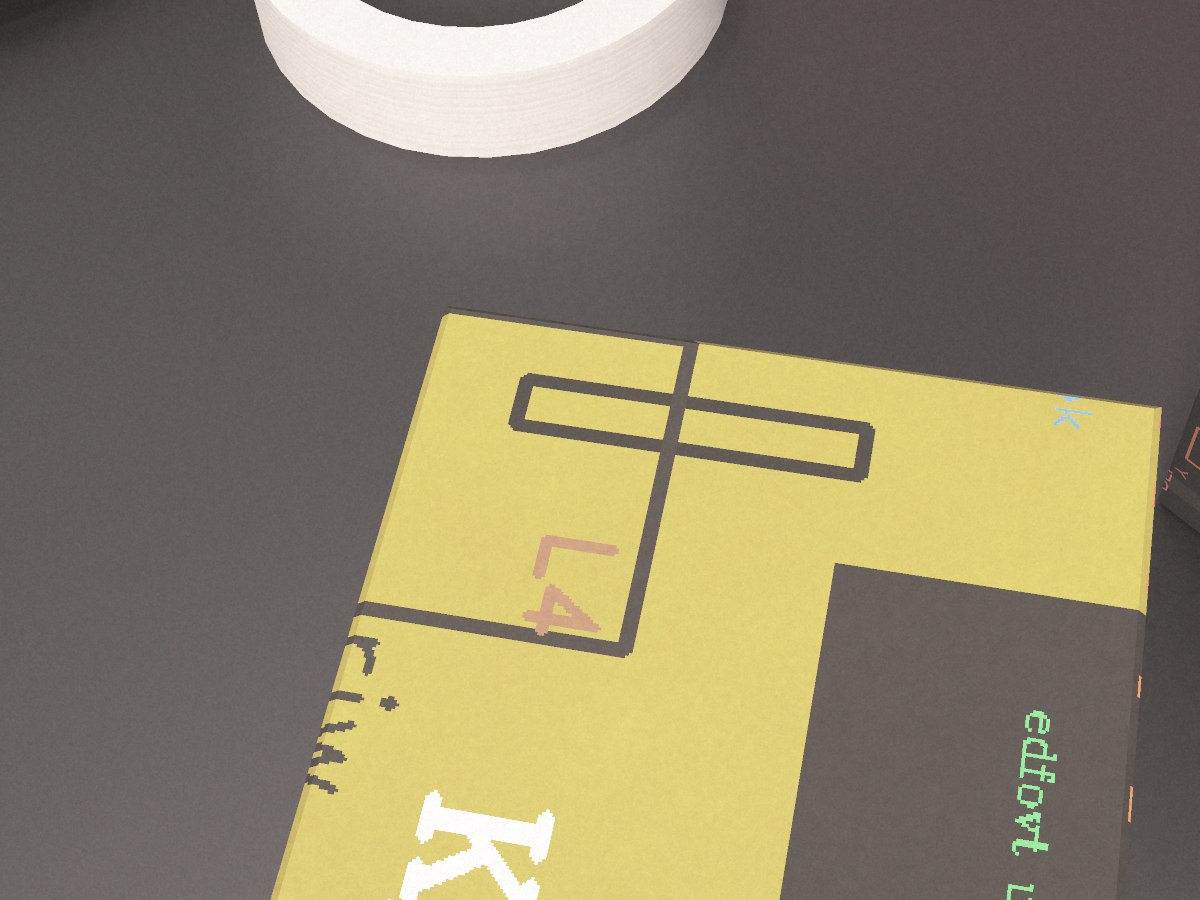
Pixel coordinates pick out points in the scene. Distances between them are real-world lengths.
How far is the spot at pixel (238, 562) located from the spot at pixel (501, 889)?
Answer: 206 mm
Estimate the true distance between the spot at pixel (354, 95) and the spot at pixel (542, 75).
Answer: 39 mm
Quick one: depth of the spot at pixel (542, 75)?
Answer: 396 mm
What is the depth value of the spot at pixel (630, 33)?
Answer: 398 mm
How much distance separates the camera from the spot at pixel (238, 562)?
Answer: 368 mm
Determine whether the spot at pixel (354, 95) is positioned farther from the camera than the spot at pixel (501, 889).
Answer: yes
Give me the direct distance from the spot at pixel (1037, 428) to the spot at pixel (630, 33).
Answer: 223 mm
